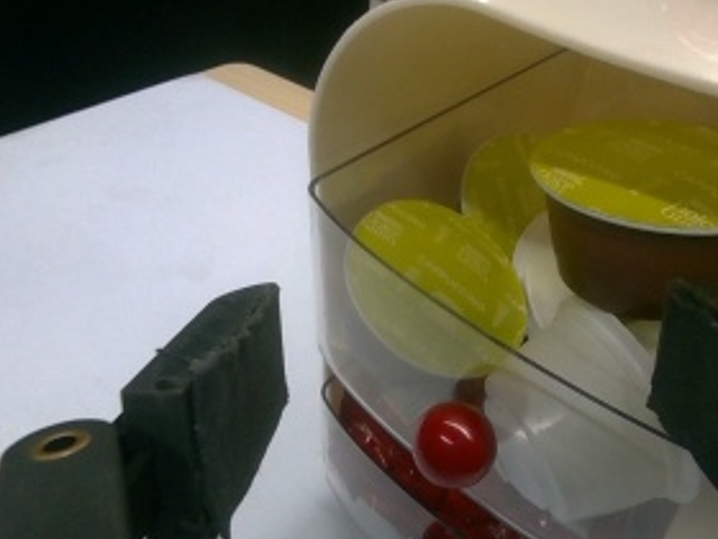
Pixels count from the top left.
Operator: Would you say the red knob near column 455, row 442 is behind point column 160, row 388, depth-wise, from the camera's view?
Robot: yep
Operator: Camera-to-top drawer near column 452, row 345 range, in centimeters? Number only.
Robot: 13.3
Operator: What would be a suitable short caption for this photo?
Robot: Gripper facing a clear-fronted drawer unit
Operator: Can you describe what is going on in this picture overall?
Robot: A dark two-fingered gripper is positioned in front of a cream-coloured container with clear drawers, standing on a white surface. The upper compartment holds pods with yellow-green lids and some translucent cups, while red items can be seen in the compartment below.
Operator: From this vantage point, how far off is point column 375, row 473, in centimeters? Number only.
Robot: 18.0
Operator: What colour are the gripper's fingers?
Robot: They are a dark greenish grey, close to black.
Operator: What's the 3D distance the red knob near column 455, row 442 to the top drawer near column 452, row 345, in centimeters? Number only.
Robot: 2.5
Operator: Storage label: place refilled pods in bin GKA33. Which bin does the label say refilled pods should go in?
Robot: Bin GKA33
